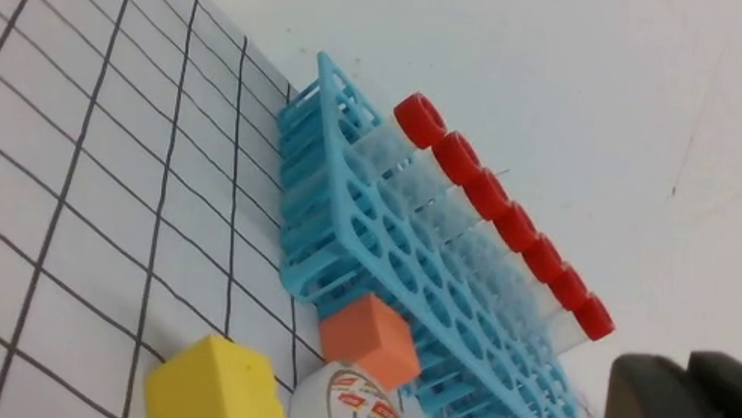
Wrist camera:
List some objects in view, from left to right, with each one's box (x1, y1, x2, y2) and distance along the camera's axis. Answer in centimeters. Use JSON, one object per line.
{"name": "orange block", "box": [320, 294, 421, 391], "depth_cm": 46.0}
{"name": "test tube with red cap", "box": [351, 92, 446, 177], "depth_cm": 49.9}
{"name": "test tube with red cap", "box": [385, 131, 481, 213], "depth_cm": 50.8}
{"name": "test tube with red cap", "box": [419, 168, 510, 243], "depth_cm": 52.3}
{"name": "test tube with red cap", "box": [449, 202, 538, 273], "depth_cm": 55.2}
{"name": "test tube with red cap", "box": [547, 294, 615, 355], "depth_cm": 58.2}

